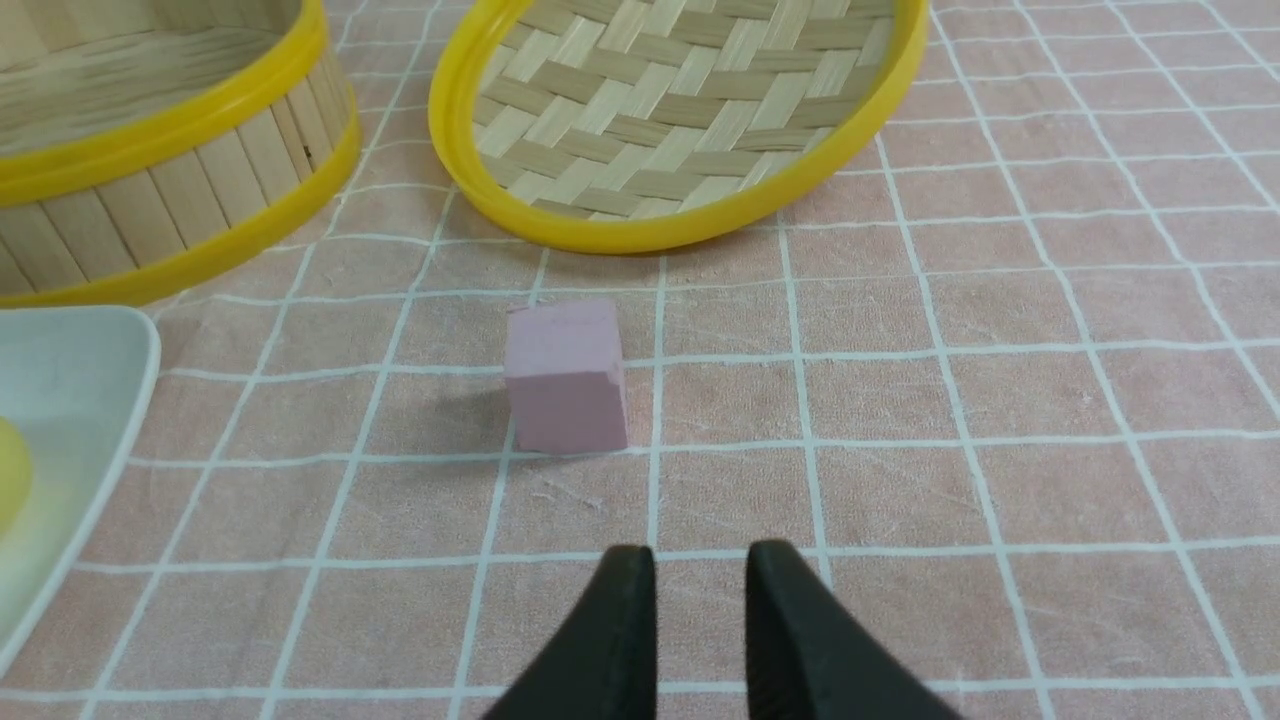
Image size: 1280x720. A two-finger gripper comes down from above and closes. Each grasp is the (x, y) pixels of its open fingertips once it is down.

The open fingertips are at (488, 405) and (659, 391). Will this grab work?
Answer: Yes

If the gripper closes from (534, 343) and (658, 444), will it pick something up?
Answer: Yes

